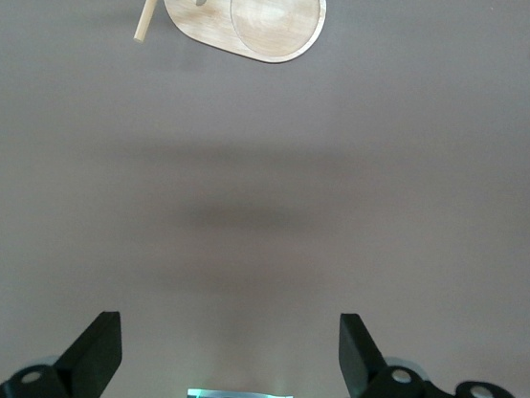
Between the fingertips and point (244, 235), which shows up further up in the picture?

Point (244, 235).

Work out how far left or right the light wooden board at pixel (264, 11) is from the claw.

Right 2.2 centimetres.

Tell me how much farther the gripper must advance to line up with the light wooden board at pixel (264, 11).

Around 35.1 centimetres.

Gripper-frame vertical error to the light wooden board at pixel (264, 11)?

Up 25.7 centimetres.

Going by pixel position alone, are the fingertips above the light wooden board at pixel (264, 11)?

No.

